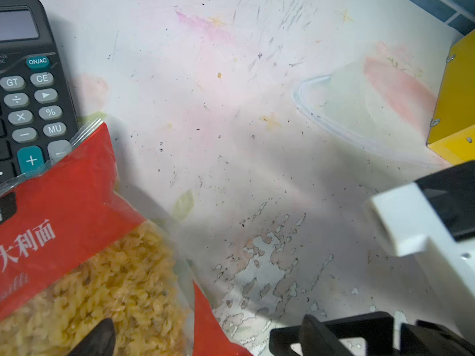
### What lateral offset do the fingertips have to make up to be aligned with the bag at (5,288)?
Left by 11.0cm.

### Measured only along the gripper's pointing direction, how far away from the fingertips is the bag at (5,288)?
~3.0cm.

